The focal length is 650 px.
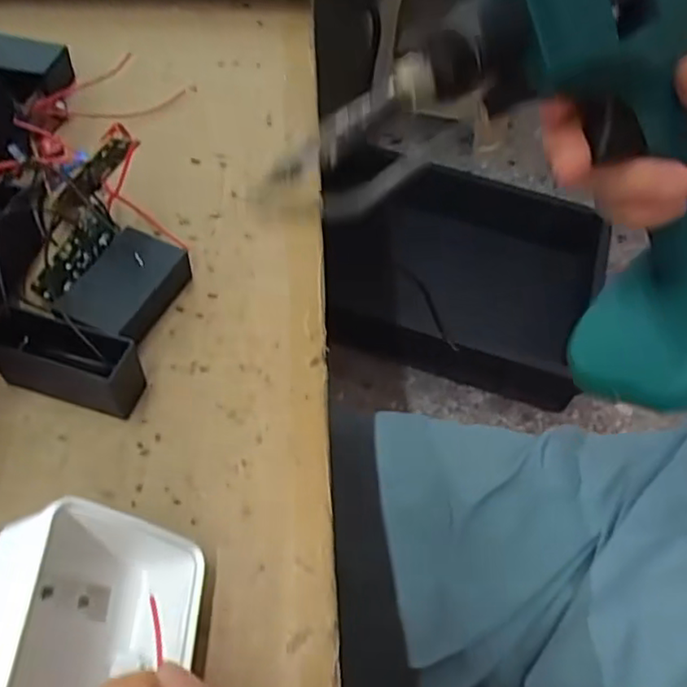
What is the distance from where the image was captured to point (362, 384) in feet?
3.79

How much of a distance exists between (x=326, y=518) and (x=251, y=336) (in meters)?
0.08

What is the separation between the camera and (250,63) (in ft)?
1.19

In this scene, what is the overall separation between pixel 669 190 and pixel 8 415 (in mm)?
251

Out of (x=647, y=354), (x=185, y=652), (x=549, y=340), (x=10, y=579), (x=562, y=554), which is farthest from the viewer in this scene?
(x=549, y=340)

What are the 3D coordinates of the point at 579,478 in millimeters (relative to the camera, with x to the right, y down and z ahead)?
(154, 88, 416)

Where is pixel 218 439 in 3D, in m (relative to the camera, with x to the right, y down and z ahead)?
(-0.045, 0.035, 0.236)

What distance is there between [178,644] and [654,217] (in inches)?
8.77

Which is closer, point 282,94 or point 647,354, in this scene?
point 647,354

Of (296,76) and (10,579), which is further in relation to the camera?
(296,76)

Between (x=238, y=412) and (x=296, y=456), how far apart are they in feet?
0.09

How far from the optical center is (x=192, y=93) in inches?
13.59

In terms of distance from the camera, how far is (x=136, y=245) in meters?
0.26

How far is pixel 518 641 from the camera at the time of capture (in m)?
0.39

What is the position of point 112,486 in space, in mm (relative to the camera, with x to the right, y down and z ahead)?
(-79, 49, 225)

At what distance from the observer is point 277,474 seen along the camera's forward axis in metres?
0.23

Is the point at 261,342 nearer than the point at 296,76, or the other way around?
the point at 261,342

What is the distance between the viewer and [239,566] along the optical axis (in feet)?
0.69

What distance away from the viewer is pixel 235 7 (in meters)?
0.39

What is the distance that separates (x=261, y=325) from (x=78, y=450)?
83 millimetres

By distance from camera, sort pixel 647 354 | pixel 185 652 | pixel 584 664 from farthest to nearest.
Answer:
pixel 584 664
pixel 647 354
pixel 185 652

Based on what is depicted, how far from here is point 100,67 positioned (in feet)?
1.18

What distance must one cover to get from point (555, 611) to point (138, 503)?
0.28 metres
